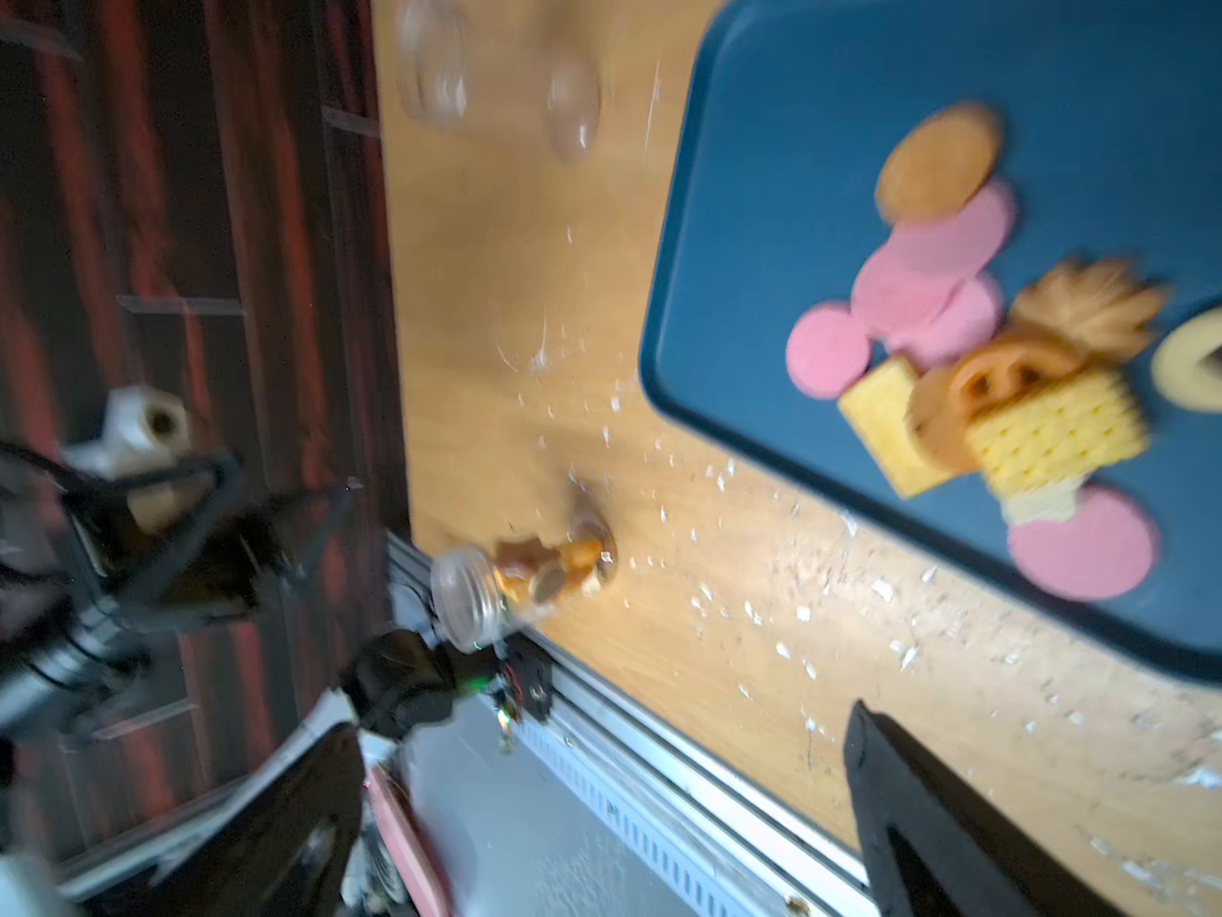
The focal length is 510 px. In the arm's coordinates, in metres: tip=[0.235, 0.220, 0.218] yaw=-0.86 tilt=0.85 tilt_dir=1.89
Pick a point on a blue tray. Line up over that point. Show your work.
Blue tray: at (1158, 103)
Where the gripper would land: (937, 515)
Offset right in the image ≈ 0.051 m
Offset up in the image ≈ 0.146 m
Image right, in the arm's axes = (cos(yaw), sin(yaw)) = (cos(-0.86), sin(-0.86)) = (0.652, -0.758)
Image up, in the arm's axes = (-sin(yaw), cos(yaw)) = (0.758, 0.652)
Move = offset right × image right + offset up × image up = 0.051 × (0.652, -0.758) + 0.146 × (0.758, 0.652) = (0.144, 0.057) m
New position = tip + move = (0.235, 0.220) + (0.144, 0.057) = (0.379, 0.277) m
Length of the move = √(0.144² + 0.057²) = 0.155 m
Lined up already (within 0.02 m)? 0.155 ≥ 0.02, so no
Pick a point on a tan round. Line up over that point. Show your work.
Tan round: at (939, 166)
Where the gripper would land: (937, 515)
Offset right in the image ≈ -0.011 m
Offset up in the image ≈ 0.140 m
Image right, in the arm's axes = (cos(yaw), sin(yaw)) = (cos(-0.86), sin(-0.86)) = (0.652, -0.758)
Image up, in the arm's axes = (-sin(yaw), cos(yaw)) = (0.758, 0.652)
Move = offset right × image right + offset up × image up = -0.011 × (0.652, -0.758) + 0.140 × (0.758, 0.652) = (0.099, 0.100) m
New position = tip + move = (0.235, 0.220) + (0.099, 0.100) = (0.334, 0.320) m
Length of the move = √(0.099² + 0.100²) = 0.141 m
Lined up already (within 0.02 m)? 0.141 ≥ 0.02, so no
